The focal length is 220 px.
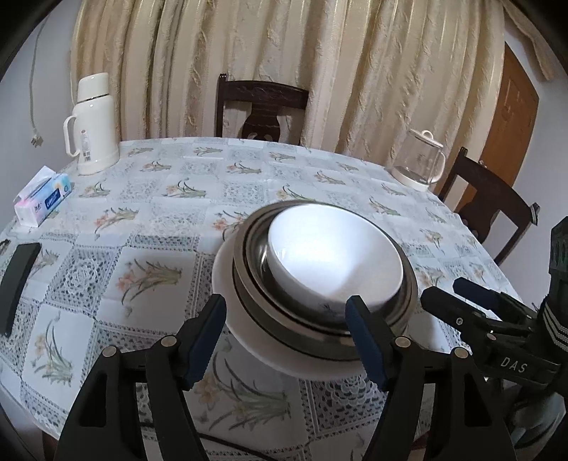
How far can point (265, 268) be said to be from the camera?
0.514 feet

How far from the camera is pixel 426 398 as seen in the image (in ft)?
0.476

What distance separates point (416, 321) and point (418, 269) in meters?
0.106

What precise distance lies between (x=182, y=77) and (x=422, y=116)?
1087mm

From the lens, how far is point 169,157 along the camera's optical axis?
45.1 cm

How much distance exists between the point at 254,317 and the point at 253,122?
850 mm

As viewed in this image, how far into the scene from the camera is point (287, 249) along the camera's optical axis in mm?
188

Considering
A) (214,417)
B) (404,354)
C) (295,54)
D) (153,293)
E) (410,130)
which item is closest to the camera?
(404,354)

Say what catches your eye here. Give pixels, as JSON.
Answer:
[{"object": "white plate", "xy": [227, 294]}]

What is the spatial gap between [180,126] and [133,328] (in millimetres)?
812

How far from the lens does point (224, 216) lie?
1.021 feet

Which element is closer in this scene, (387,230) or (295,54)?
(387,230)

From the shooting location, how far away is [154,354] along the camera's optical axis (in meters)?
0.061

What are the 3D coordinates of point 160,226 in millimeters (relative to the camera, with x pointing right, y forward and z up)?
(-171, 269, 18)

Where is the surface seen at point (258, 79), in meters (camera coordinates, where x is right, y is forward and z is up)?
(-0.103, 0.702, 0.646)

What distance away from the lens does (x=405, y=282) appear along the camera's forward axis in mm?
172

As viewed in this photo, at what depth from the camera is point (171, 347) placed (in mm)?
67

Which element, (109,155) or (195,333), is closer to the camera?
(195,333)
